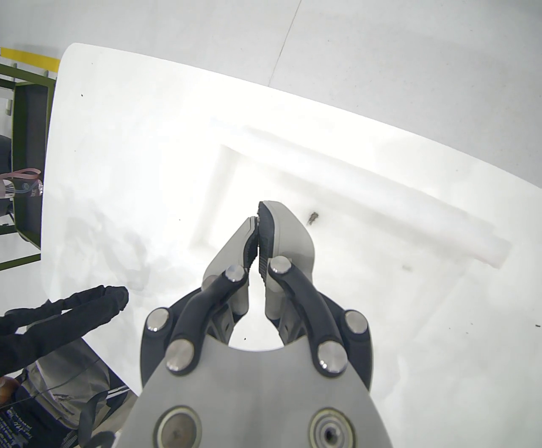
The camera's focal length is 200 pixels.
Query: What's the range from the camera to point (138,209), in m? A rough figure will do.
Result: 0.30 meters
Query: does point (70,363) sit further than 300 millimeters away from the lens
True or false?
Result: True
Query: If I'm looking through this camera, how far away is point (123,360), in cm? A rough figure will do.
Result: 38 centimeters
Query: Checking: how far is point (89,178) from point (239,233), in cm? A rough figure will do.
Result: 38 centimeters
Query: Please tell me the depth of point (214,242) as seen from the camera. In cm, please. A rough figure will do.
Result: 25 centimeters
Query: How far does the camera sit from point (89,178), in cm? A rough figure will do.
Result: 34 centimeters
